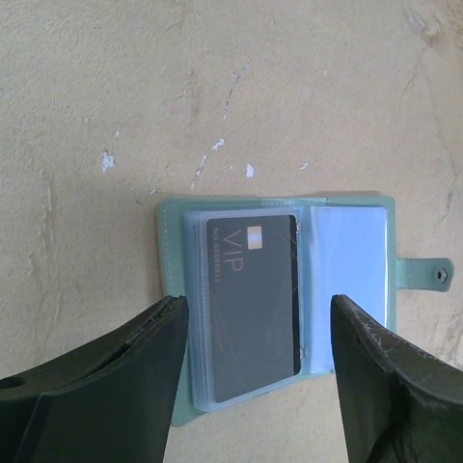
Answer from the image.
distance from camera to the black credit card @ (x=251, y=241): 20 centimeters.
